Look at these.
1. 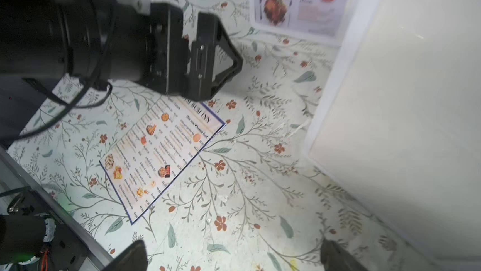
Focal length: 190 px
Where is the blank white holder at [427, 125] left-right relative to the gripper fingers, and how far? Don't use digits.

Right: twelve centimetres

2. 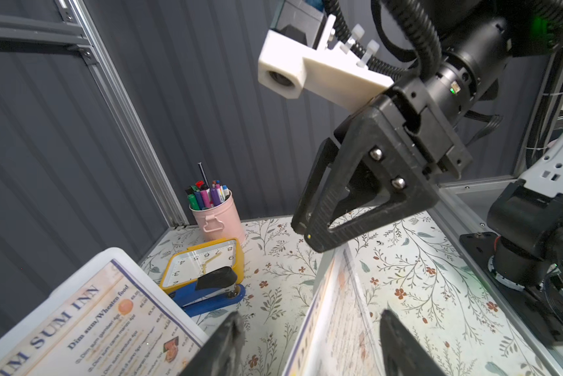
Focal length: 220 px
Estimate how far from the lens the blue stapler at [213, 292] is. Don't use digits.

Thirty-nine centimetres

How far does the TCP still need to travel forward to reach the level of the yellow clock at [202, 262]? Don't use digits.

Twenty-nine centimetres

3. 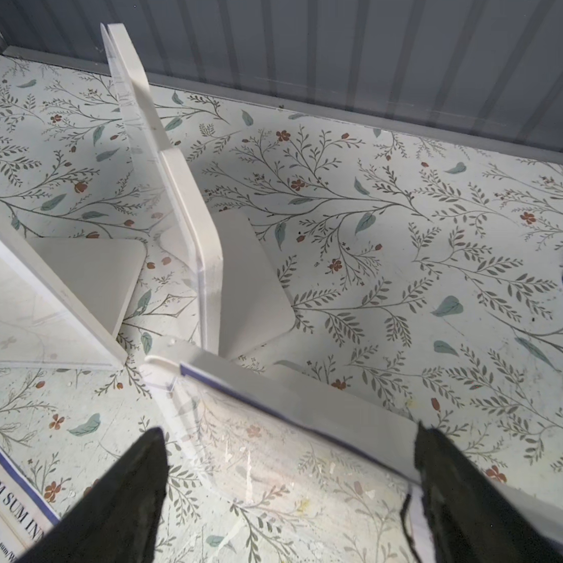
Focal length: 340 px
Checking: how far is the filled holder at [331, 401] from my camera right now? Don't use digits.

Thirty centimetres

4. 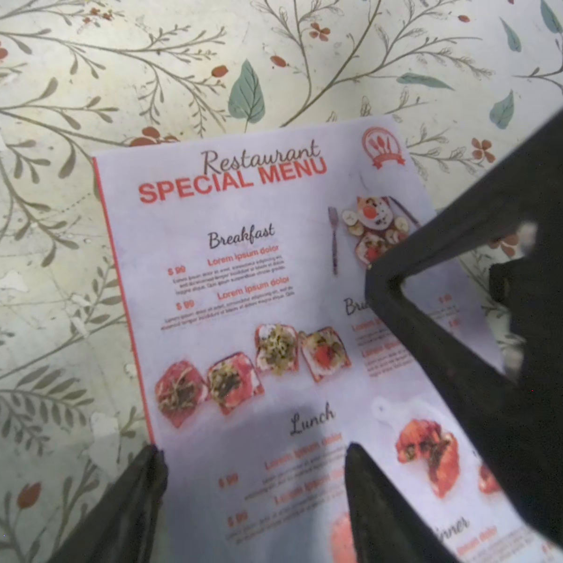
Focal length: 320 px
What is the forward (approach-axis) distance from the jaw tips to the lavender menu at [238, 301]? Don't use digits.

Four centimetres

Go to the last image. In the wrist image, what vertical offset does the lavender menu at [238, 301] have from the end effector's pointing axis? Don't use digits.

Up: three centimetres

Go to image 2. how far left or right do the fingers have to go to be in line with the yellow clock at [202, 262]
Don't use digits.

Left: twenty-two centimetres

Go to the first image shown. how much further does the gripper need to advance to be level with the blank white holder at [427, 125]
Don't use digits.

Five centimetres

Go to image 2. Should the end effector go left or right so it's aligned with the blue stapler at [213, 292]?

Left

